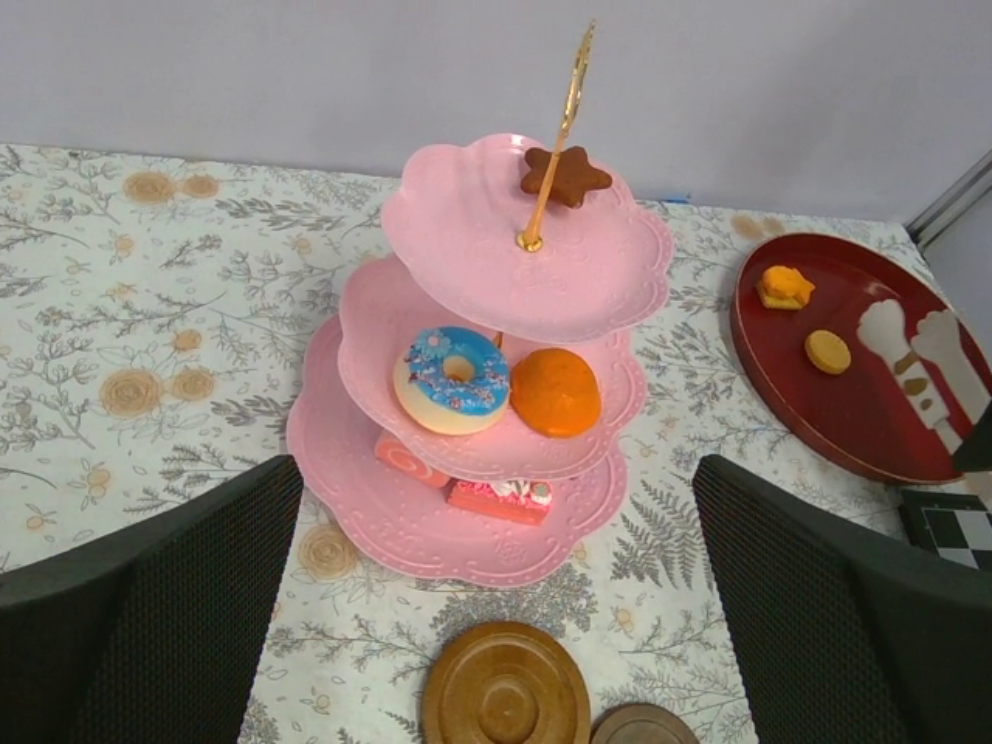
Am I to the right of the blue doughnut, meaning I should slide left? yes
